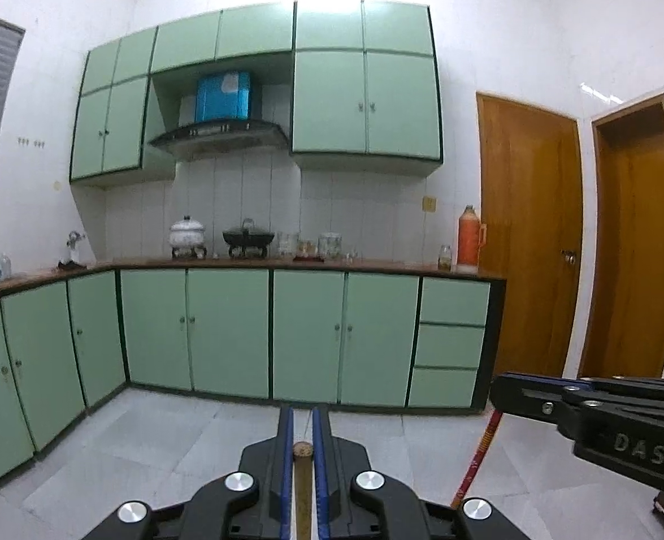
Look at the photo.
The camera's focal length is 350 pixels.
distance from point <21, 319> to point <206, 467>?
Options: 1.03 meters | 0.36 meters | 0.21 meters | 0.61 meters
1.03 meters

Estimate the camera's range to point <21, 319>.
Options: 1.00 meters | 1.79 meters
1.00 meters

Out of point <219, 430> and point <189, 316>, which is closer in?
Options: point <189, 316> | point <219, 430>
point <219, 430>

